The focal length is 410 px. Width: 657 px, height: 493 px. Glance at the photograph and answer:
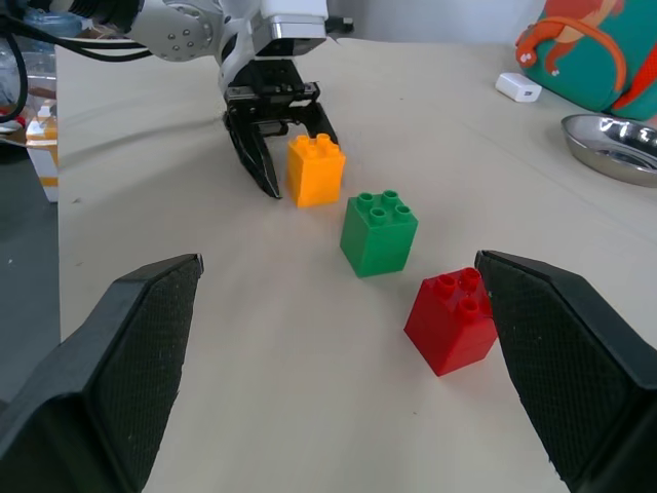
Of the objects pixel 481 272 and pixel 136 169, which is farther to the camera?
pixel 136 169

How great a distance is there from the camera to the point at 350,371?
0.637 ft

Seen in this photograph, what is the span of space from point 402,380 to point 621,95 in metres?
0.550

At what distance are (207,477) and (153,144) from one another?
0.273m

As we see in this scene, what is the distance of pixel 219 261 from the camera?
9.51 inches

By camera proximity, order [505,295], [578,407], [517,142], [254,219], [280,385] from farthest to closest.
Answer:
1. [517,142]
2. [254,219]
3. [280,385]
4. [505,295]
5. [578,407]

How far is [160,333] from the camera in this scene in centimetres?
7.5

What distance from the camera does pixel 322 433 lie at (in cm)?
16.9

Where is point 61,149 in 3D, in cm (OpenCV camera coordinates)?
(-20.5, -7.3, 31.9)

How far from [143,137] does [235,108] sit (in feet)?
0.318

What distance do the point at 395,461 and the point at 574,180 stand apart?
33.6 cm

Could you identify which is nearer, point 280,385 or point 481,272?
point 481,272

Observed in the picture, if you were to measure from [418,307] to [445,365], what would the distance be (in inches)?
1.16

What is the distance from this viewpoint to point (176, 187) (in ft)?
0.969

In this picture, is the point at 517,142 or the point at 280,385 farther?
the point at 517,142

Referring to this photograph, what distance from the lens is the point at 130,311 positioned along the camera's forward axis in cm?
6.7

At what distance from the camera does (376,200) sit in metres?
0.245

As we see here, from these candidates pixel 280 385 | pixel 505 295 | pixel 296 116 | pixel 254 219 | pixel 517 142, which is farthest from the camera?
pixel 517 142

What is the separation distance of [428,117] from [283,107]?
0.206 meters

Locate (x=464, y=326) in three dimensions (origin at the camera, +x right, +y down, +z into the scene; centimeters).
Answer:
(6.1, 3.6, 17.5)

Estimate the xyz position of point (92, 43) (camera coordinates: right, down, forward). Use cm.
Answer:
(-18.6, -16.2, 33.1)

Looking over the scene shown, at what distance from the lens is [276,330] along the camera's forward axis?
20.8 centimetres

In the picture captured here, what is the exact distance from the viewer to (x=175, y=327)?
8.2cm
